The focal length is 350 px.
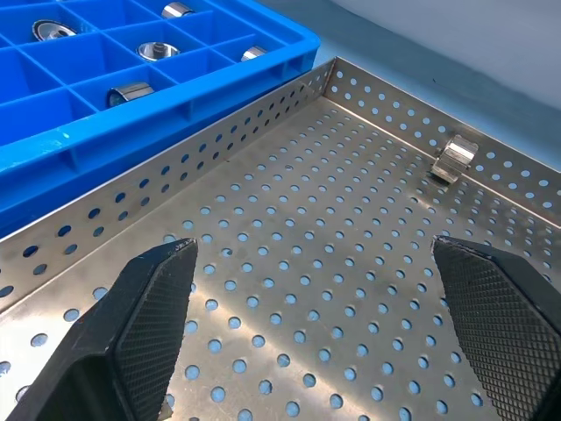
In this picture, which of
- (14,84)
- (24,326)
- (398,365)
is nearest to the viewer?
(24,326)

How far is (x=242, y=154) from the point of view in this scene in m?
0.271

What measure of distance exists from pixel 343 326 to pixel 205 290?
0.263ft

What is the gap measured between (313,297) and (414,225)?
0.110m

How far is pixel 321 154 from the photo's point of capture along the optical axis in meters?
0.293

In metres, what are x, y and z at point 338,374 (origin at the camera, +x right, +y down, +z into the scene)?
(0.032, 0.085, 0.178)

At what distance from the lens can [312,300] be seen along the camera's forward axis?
0.202 m

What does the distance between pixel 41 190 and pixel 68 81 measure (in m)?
0.127

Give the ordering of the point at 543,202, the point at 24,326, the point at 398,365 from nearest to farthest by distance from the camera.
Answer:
the point at 24,326, the point at 398,365, the point at 543,202

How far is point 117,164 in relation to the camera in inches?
7.72

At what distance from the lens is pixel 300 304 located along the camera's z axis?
19.9 cm

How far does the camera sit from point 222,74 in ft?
0.770

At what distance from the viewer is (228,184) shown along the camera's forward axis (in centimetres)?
24.7

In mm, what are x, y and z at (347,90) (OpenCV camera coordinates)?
(70, -117, 338)

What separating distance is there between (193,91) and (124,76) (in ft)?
0.180

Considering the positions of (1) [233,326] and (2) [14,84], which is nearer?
(1) [233,326]

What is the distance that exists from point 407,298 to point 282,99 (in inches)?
7.00

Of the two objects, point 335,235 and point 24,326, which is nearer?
point 24,326

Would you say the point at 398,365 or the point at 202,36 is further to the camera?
the point at 202,36

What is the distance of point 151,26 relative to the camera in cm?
28.6

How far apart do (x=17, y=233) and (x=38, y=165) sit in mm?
41

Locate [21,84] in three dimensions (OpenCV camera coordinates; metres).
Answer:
(-0.172, -0.085, 0.230)

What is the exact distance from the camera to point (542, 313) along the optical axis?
6.2 centimetres
